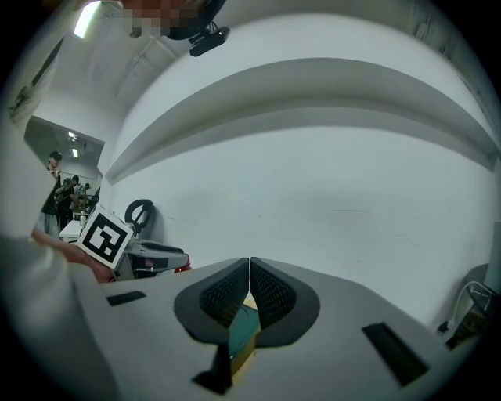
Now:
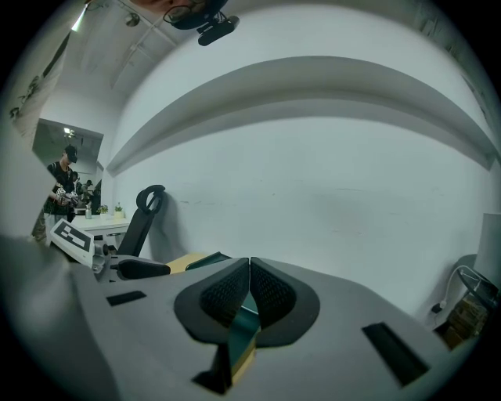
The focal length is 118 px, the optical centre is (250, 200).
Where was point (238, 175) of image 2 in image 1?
[224, 193]
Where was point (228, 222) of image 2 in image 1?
[211, 245]
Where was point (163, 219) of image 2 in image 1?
[150, 234]
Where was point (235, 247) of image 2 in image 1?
hidden
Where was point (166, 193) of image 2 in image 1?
[154, 207]
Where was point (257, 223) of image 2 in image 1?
[242, 249]
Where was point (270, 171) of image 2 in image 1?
[258, 190]
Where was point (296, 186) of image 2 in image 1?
[286, 208]
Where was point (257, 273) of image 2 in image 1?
on the gripper
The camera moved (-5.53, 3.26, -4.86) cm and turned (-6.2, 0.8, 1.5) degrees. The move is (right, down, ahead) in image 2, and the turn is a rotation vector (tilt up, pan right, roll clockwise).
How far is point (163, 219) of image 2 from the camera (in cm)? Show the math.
Same point in image 1: (150, 234)
Lens distortion: too large to triangulate
Depth: about 64.7 cm
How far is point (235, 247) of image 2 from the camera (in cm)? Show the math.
Same point in image 1: hidden, so can't triangulate
Depth: about 46.4 cm
